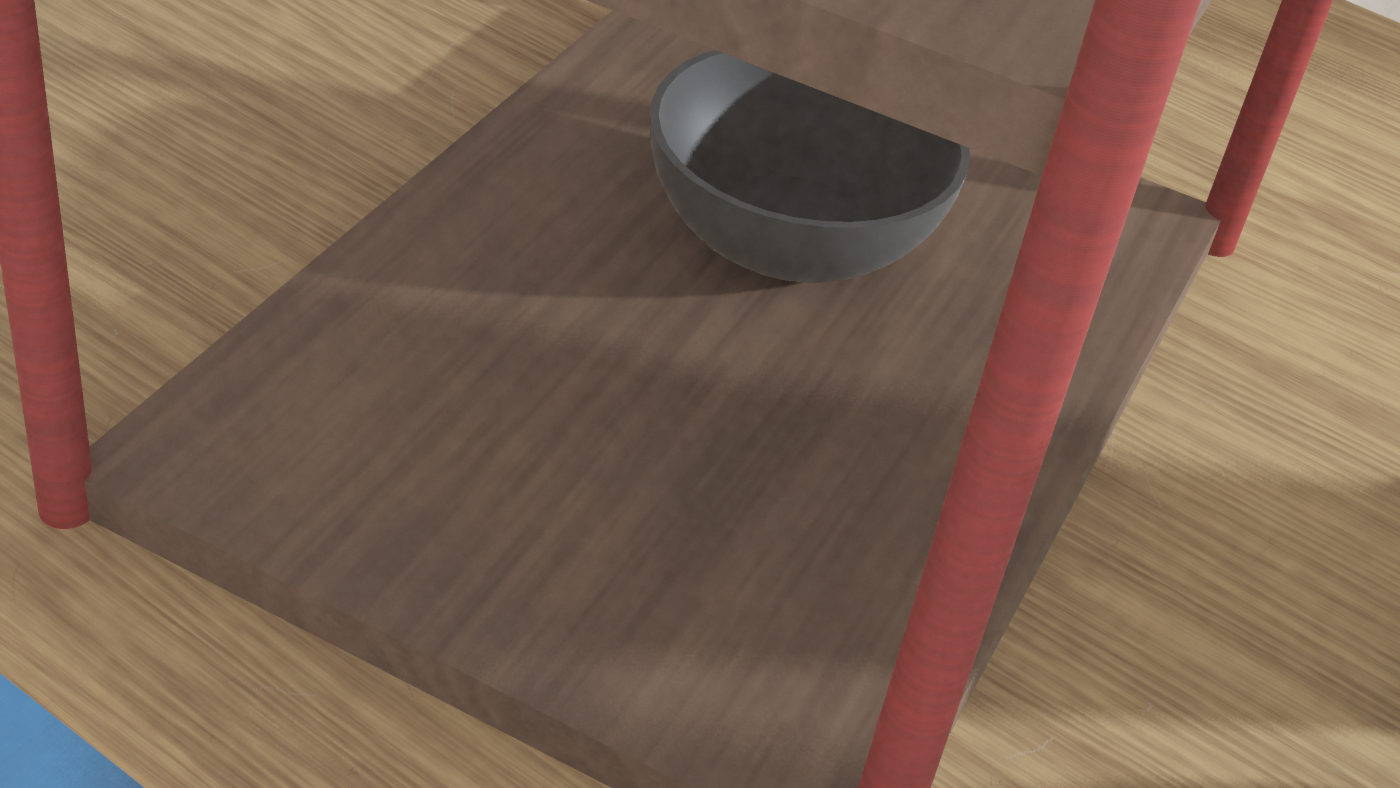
Operator: Calculate the distance from the bowl at (796, 172) to the surface at (1176, 263).
A: 14 cm
B: 22 cm
C: 36 cm
Robot: A: 14 cm
Operator: Please tell me the depth of the surface at (663, 153) as seen from the camera.
A: 61 cm
B: 36 cm
Robot: A: 61 cm
Operator: Checking: how far is the surface at (434, 419) from the surface at (337, 520)?
A: 2 cm
B: 5 cm
C: 3 cm
Robot: B: 5 cm
